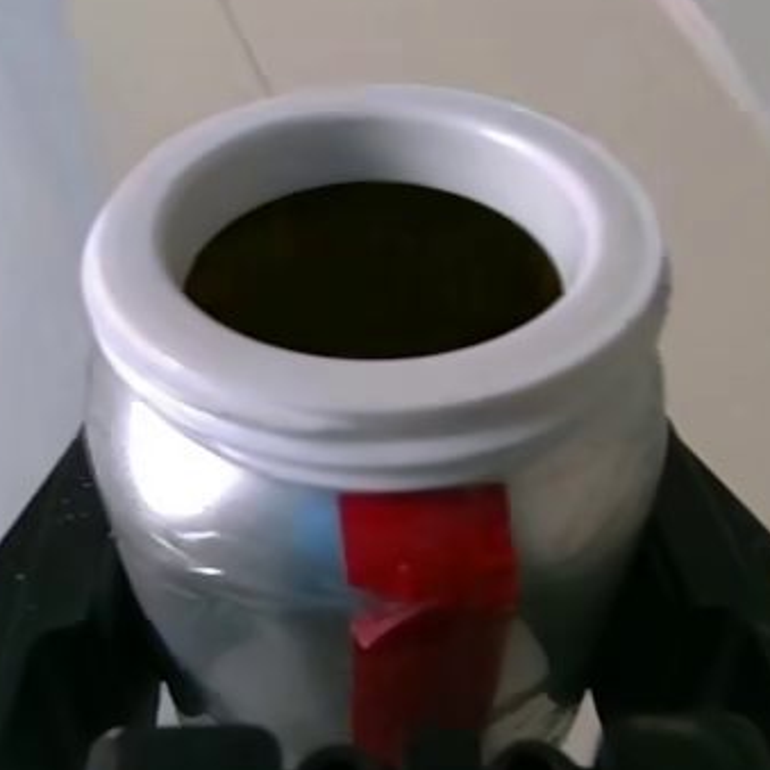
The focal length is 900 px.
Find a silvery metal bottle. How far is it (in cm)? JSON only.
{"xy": [235, 444], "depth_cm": 6.6}
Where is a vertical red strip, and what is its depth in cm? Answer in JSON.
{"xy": [432, 553], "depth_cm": 6.7}
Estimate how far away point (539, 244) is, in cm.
8.8
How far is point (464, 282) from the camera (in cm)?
9.6
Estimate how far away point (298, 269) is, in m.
0.097
